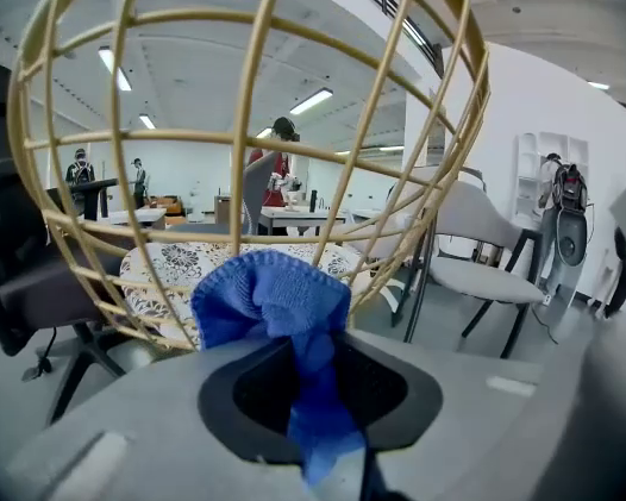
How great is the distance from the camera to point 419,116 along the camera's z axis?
1758 mm

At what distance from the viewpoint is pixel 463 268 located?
576 mm

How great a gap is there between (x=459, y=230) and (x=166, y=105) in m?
5.387

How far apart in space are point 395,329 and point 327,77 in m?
3.412

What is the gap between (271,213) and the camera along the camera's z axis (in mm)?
1138

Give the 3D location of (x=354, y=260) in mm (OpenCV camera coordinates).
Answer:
(87, 20, 377)

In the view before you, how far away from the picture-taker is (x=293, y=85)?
8.015 ft

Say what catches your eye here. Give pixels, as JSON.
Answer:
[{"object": "blue cloth", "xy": [275, 300]}]

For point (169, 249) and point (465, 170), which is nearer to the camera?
point (169, 249)

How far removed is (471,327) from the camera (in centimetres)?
78.1

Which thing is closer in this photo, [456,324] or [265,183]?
[265,183]

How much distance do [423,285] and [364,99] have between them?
368.7 centimetres

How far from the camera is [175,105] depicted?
271.5cm

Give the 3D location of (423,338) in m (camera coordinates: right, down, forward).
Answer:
(0.591, 0.478, 0.835)

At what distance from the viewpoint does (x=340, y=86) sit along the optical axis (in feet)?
7.782

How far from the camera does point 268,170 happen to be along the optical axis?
0.595 metres

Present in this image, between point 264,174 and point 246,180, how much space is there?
0.247ft

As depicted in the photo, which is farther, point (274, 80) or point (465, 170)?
point (274, 80)
